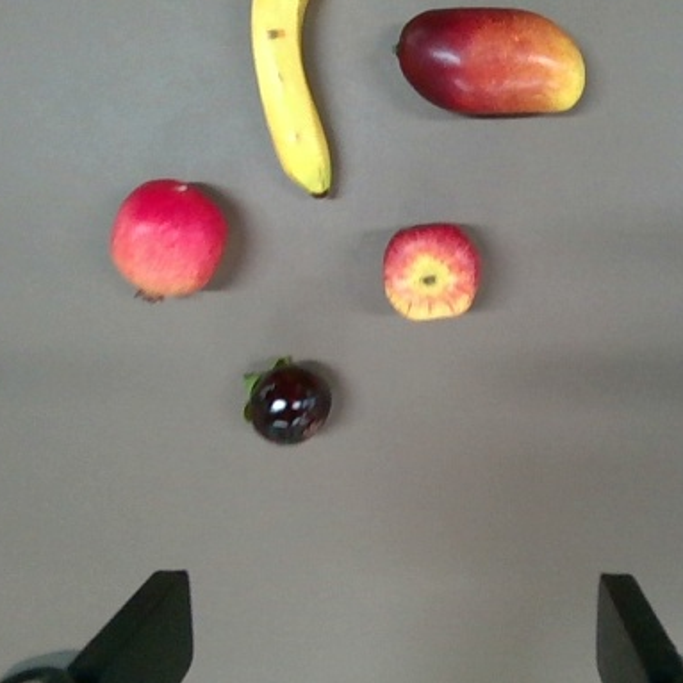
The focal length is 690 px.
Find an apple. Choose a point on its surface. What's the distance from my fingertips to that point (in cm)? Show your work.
Where the fingertips would meet: pixel (393, 609), depth ~ 16.4 cm
Apple: pixel (434, 271), depth ~ 45.0 cm
Ahead = object depth - fingertip depth = 45.0 - 16.4 = 28.6 cm
Right of the fingertips ~ 0.8 cm
Down from the fingertips ~ -11.2 cm
Total distance = sqrt(ahead**2 + right**2 + down**2) = sqrt(28.6**2 + 0.8**2 + (-11.2)**2) = 30.7 cm
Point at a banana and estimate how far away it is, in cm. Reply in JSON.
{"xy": [291, 57], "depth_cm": 44.8}
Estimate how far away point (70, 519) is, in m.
0.580
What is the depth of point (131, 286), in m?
0.525
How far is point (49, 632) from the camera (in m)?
0.611
